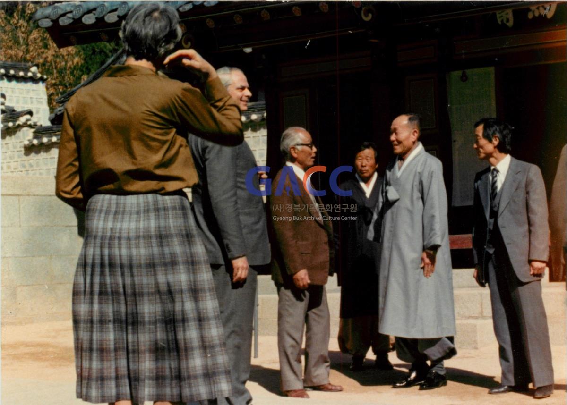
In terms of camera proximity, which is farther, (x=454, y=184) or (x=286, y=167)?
(x=454, y=184)

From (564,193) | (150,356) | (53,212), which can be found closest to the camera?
(150,356)

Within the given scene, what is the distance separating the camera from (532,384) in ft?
18.9

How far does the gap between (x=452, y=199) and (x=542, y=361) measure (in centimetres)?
415

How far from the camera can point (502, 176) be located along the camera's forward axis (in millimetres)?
5926

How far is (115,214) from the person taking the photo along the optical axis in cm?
334

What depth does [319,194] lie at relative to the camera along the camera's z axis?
10.0 m

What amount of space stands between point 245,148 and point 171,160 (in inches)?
67.8

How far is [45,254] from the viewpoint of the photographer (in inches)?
447

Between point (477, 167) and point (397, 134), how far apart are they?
3687 mm

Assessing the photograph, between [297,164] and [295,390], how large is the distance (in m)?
1.68

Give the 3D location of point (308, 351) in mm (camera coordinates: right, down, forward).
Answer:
(190, 1144, 6145)

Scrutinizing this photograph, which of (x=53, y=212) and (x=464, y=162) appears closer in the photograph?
(x=464, y=162)

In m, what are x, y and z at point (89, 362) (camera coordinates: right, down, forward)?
(-0.80, 0.66, 3.32)

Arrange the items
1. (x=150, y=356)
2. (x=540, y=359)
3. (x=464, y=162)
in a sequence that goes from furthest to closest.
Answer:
(x=464, y=162), (x=540, y=359), (x=150, y=356)

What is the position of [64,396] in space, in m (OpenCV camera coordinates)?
(-1.52, 1.35, 5.59)

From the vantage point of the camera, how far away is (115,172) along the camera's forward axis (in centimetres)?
329

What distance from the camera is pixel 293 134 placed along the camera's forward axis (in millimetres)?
6148

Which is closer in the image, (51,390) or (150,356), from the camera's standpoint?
(150,356)

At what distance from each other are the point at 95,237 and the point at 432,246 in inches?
122

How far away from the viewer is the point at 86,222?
3.39 m

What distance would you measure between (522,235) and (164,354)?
130 inches

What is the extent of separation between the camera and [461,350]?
7.51 meters
